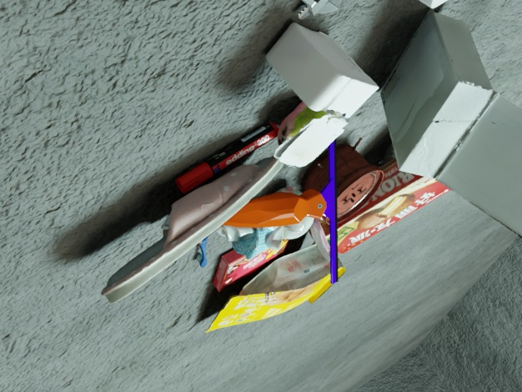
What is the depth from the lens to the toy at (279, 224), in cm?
112.6
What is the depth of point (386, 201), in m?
1.278
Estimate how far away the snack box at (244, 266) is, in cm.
125.1
